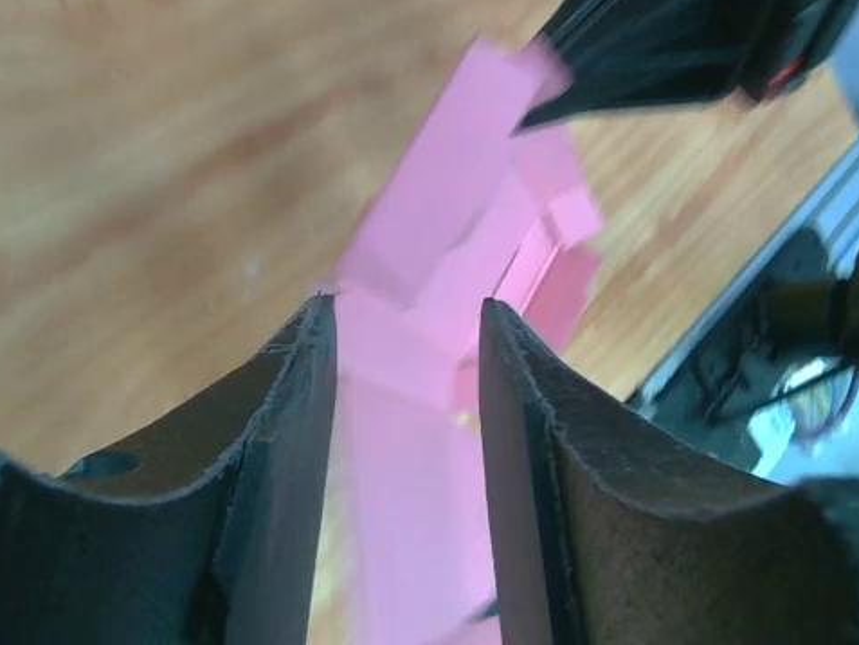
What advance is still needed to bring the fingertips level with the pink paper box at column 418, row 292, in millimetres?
36
